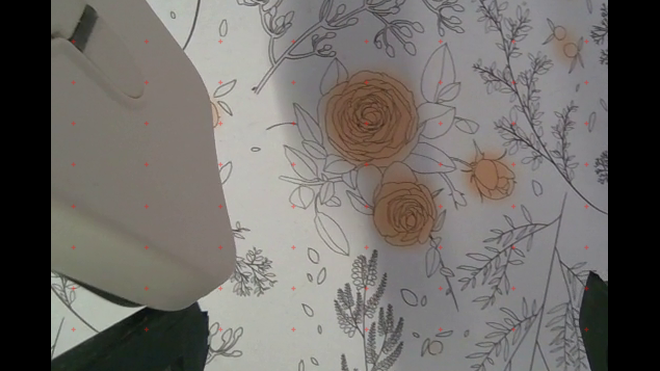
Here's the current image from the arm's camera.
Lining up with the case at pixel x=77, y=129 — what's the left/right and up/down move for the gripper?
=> Left 5.1 cm, up 4.5 cm.
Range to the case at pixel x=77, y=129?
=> 6.9 cm.
